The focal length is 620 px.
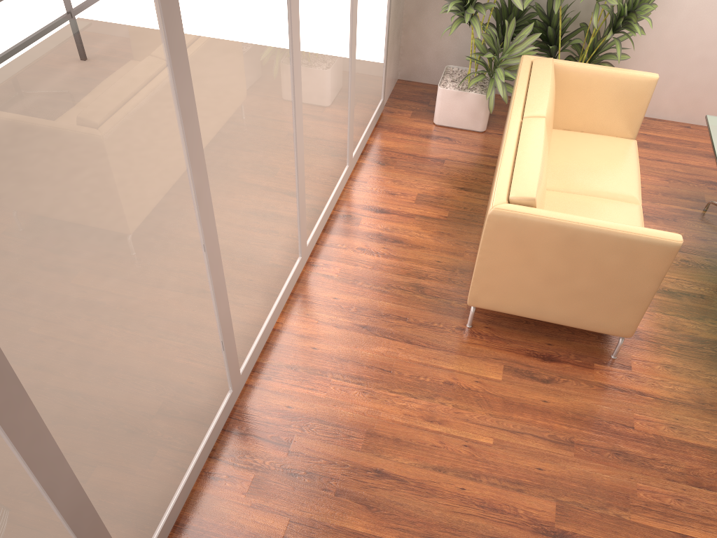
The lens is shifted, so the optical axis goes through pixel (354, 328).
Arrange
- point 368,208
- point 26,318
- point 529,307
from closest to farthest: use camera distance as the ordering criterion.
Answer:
1. point 26,318
2. point 529,307
3. point 368,208

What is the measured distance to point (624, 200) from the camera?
143 inches

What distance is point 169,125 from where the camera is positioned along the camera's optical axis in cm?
187

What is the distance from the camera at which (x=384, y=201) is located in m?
4.23

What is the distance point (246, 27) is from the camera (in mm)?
2242

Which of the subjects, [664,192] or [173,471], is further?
[664,192]

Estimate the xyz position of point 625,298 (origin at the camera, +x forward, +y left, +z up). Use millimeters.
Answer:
(3002, -1320, 150)

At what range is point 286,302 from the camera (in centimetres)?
353

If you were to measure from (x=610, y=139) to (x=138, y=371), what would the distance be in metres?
3.45

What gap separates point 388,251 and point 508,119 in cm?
103

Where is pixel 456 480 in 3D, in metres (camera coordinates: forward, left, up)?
(2.78, -0.46, -0.68)

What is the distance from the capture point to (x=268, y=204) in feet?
9.46

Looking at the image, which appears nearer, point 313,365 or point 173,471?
point 173,471

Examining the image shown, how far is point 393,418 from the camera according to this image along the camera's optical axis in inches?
118

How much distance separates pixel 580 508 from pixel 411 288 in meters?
1.53

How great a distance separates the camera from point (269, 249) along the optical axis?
119 inches

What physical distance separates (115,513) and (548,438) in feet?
6.37

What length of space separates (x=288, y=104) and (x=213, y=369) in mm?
1259

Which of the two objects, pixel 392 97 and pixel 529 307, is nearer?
pixel 529 307

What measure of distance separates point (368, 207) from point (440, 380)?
152 centimetres

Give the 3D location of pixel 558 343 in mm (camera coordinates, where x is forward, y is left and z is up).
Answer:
(3372, -1115, -79)

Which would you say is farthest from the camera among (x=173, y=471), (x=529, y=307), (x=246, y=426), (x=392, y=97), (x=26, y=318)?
(x=392, y=97)

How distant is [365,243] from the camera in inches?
154
